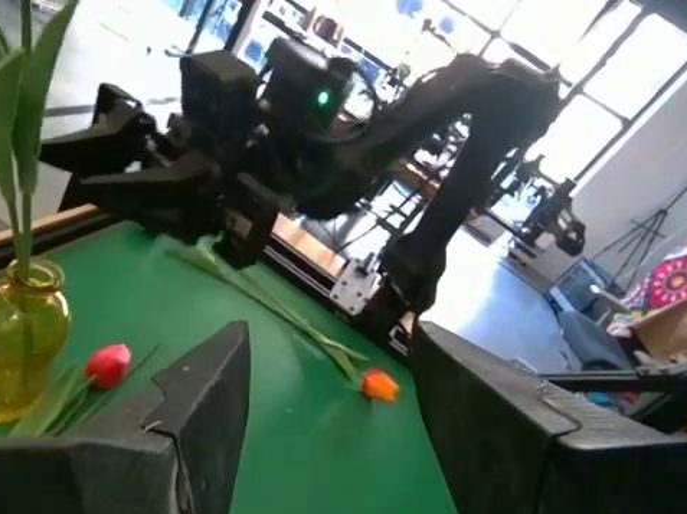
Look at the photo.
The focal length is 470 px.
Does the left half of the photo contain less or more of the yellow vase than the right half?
more
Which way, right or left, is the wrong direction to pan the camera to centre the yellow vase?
right
